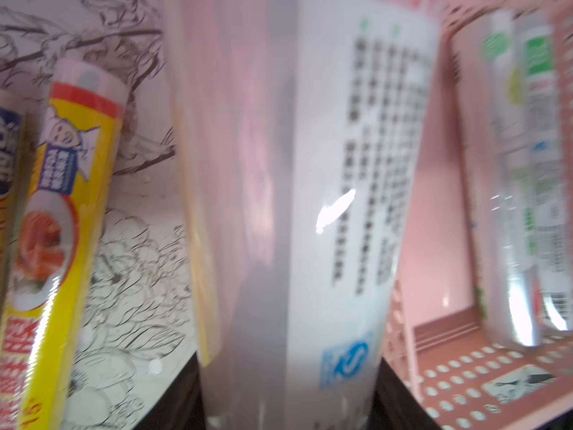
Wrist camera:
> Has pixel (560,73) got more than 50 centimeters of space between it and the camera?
no
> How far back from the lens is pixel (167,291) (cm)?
~20.0 centimeters
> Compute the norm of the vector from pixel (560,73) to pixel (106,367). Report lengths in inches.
~18.4 inches
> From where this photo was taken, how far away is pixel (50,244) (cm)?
~14.9 centimeters
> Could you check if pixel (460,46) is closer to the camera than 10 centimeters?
no
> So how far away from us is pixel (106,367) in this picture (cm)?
~19.2 centimeters
